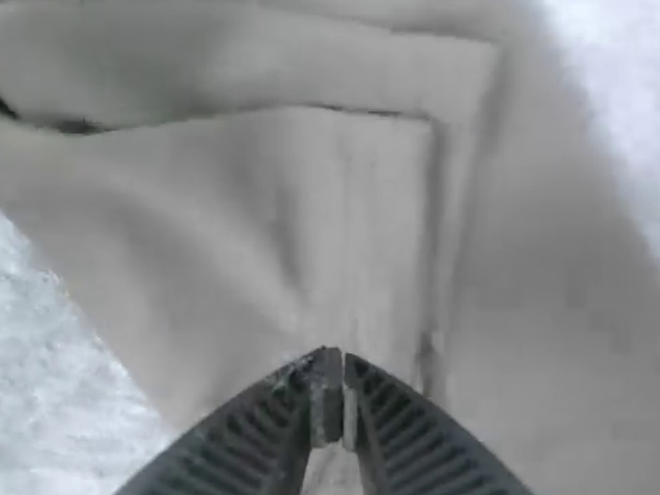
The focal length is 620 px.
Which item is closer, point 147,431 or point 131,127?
point 131,127

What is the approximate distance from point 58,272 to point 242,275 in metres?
0.047

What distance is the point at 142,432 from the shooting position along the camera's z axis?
18.5 centimetres

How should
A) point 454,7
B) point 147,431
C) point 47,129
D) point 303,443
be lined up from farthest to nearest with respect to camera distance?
1. point 147,431
2. point 47,129
3. point 454,7
4. point 303,443

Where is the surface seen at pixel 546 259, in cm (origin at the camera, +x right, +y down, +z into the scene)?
(5.4, 0.3, 15.2)

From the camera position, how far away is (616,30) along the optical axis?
13.5 cm

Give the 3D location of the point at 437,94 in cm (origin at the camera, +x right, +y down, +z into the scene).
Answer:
(2.4, -3.5, 14.0)

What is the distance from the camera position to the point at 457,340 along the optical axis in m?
0.162

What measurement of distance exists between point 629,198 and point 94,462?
0.552 ft

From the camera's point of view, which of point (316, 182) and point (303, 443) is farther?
point (316, 182)

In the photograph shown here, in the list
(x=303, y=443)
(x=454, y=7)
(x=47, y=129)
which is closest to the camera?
(x=303, y=443)

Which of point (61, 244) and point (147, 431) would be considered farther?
point (147, 431)

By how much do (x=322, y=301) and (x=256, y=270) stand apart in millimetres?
19

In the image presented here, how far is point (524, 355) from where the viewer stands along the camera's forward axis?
0.531 ft

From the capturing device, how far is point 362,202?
151 millimetres

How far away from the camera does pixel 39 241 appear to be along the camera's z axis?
6.39 inches

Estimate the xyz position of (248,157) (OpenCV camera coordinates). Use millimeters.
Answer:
(-19, -22, 151)

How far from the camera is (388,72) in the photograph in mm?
140

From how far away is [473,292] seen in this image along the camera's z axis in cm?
15.7

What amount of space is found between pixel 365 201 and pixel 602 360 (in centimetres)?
7.7

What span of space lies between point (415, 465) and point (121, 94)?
0.348ft

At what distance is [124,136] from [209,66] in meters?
0.028

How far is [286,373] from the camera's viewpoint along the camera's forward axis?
0.122m
